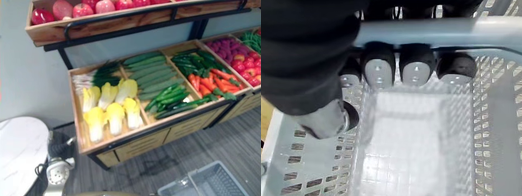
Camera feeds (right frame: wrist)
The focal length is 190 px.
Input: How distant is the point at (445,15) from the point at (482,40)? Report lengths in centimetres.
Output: 2 centimetres
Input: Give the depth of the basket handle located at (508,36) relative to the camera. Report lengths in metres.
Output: 0.08 metres
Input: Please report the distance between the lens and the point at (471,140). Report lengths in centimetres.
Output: 34 centimetres
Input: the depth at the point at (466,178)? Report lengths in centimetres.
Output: 32 centimetres
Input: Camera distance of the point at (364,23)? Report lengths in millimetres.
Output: 81 millimetres
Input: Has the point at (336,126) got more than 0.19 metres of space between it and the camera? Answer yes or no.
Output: no
